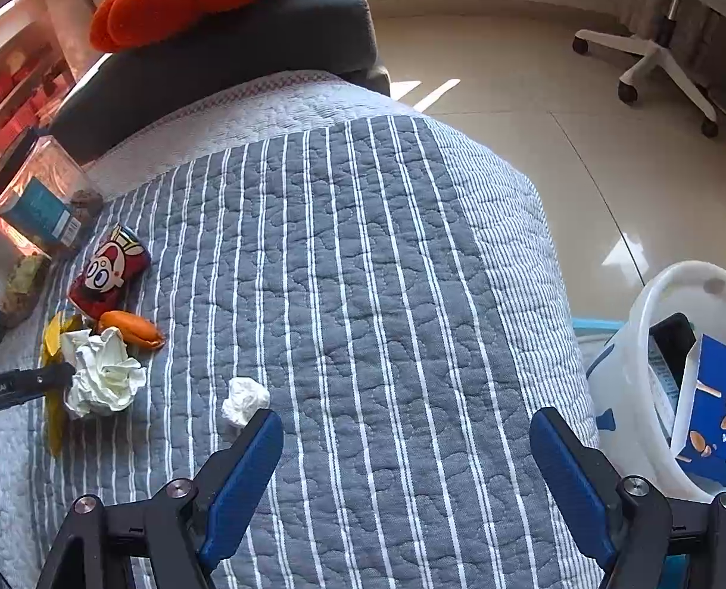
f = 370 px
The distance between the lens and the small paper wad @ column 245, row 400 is 8.4 inches.
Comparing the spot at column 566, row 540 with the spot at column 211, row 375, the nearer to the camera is the spot at column 566, row 540.
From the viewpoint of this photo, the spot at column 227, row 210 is 12.7 inches away.
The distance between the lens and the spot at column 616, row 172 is 24.9 inches.
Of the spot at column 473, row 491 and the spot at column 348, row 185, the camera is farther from the spot at column 348, row 185.
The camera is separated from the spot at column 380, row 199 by 11.7 inches.
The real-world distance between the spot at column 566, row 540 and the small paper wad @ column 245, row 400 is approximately 8.6 inches.
